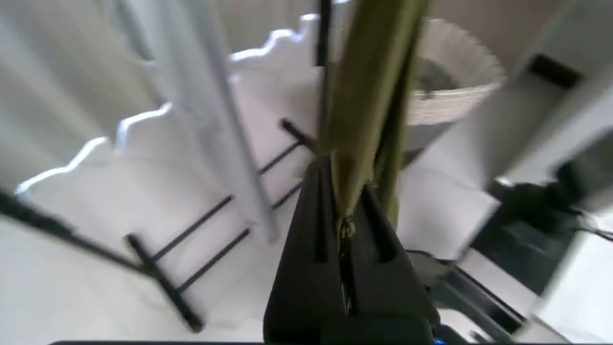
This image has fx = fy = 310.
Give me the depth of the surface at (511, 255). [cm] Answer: 57.7cm
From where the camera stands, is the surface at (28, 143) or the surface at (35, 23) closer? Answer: the surface at (35, 23)
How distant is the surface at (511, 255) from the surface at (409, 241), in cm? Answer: 50.4cm
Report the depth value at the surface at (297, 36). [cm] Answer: 160.5cm
